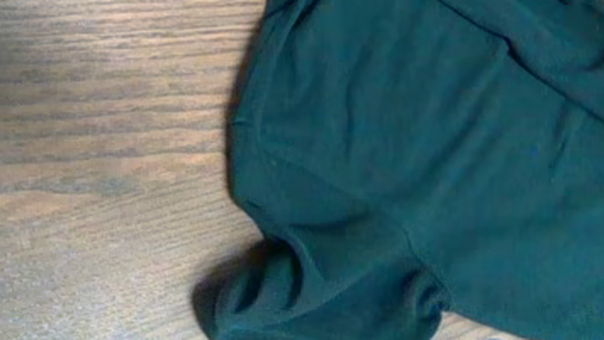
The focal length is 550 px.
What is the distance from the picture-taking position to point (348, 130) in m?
0.38

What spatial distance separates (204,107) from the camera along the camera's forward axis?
336 mm

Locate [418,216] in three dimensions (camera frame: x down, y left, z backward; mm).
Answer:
(32, -78, -388)

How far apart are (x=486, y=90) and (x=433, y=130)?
72 mm

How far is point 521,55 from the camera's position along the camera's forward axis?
488mm

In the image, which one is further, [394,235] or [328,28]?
[328,28]

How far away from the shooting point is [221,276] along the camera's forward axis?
1.024 ft

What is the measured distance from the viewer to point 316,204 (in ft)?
1.16

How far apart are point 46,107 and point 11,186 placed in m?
0.05

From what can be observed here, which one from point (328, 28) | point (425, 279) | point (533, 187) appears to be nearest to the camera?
point (425, 279)

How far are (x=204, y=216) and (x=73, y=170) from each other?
78mm

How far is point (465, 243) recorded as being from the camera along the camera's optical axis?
0.40 m

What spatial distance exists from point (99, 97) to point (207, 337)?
5.83 inches

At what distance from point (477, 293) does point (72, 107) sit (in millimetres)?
293

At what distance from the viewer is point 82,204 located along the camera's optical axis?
11.25 inches

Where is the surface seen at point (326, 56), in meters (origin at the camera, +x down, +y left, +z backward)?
(-0.079, -0.016, -0.389)

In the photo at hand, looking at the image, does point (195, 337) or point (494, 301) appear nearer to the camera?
point (195, 337)

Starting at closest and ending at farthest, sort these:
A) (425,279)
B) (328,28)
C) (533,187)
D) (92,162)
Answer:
(92,162) < (425,279) < (328,28) < (533,187)

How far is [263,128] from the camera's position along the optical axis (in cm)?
35.0

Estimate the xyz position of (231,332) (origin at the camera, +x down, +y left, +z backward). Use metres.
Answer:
(0.089, 0.039, -0.300)

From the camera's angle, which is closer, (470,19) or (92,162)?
(92,162)

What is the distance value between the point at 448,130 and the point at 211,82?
187 millimetres

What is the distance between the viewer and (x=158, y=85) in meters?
0.33
